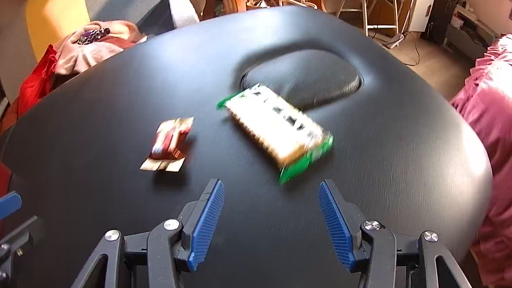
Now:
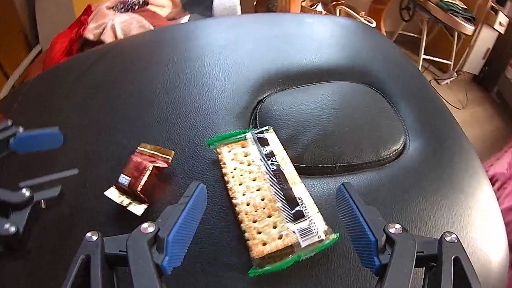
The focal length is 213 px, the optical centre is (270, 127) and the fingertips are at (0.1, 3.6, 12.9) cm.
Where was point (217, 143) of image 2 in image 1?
[223, 104]
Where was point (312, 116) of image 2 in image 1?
[286, 75]
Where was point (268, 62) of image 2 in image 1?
[239, 49]
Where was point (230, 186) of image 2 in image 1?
[245, 125]
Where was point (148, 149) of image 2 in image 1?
[170, 123]
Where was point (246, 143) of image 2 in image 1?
[245, 98]
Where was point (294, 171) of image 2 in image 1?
[288, 105]
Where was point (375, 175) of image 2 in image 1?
[344, 102]
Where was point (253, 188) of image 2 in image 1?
[262, 122]
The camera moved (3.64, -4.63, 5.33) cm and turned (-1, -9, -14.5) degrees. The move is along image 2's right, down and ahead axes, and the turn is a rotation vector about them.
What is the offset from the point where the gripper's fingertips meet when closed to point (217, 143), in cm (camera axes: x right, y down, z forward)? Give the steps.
In image 1: (223, 104)
Lens distortion: small
Corrected for the turn = (223, 104) rotated by (1, 9, 14.5) degrees = (264, 94)
Disparity in y = 94 - 143 = -49 px
Pixels from centre = 94 - 127 = -33 px
Depth = (focal length · move down - pixels from centre · move ahead) / disparity = (213 · (-4.63) - (-33) · 5.33) / (-49) = (-986.19 - (-175.89)) / (-49) = -810.3 / (-49) = 16.5 cm
Right of the camera = (x - centre x) · depth / focal length = (217 - 270) · 16.5 / 213 = -4.1 cm
Down from the camera = (y - centre y) · depth / focal length = (143 - 127) · 16.5 / 213 = 1.2 cm
From the fingertips = (right, down, depth) - fingertips = (-4.1, 1.2, 16.5) - (0.1, 3.6, 12.9) = (-4.2, -2.4, 3.6) cm
Would closing now pinch that exact spot? no
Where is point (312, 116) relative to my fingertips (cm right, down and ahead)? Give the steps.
In image 1: (286, 75)
Lens distortion: small
Corrected for the turn = (286, 75) rotated by (1, 9, 14.5) degrees = (334, 80)
Disparity in y = 80 - 116 = -36 px
Pixels from centre = 80 - 127 = -47 px
Depth = (focal length · move down - pixels from centre · move ahead) / disparity = (213 · (-4.63) - (-47) · 5.33) / (-36) = (-986.19 - (-250.51)) / (-36) = -735.68 / (-36) = 20.4 cm
Right of the camera = (x - centre x) · depth / focal length = (312 - 270) · 20.4 / 213 = 4.0 cm
Down from the camera = (y - centre y) · depth / focal length = (116 - 127) · 20.4 / 213 = -1.1 cm
From the fingertips = (right, down, depth) - fingertips = (4.0, -1.1, 20.4) - (0.1, 3.6, 12.9) = (3.9, -4.7, 7.5) cm
Would closing now pinch that exact spot? no
